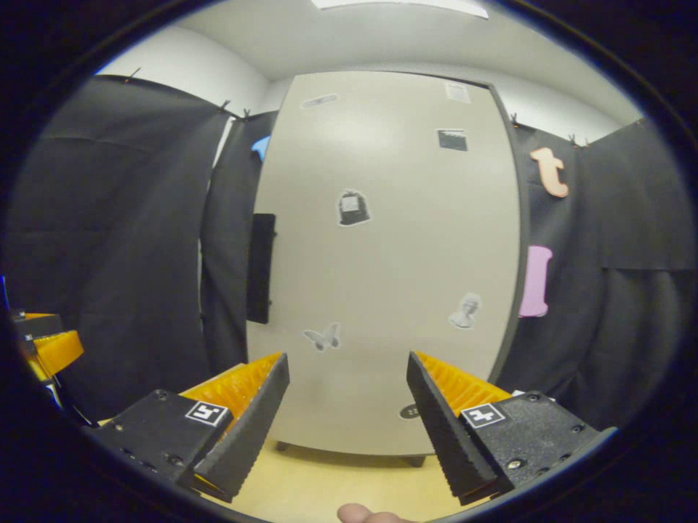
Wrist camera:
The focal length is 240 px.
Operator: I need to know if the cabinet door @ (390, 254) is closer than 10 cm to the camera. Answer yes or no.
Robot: No
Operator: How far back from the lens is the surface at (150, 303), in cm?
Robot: Somewhere near 51.3 cm.
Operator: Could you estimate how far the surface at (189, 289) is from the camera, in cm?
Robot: Depth: 60.1 cm.
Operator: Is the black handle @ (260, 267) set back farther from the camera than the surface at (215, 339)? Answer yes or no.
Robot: No
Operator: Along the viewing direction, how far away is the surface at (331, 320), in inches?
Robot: 10.2 in or so.
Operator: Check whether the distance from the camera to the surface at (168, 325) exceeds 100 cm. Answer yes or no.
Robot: No
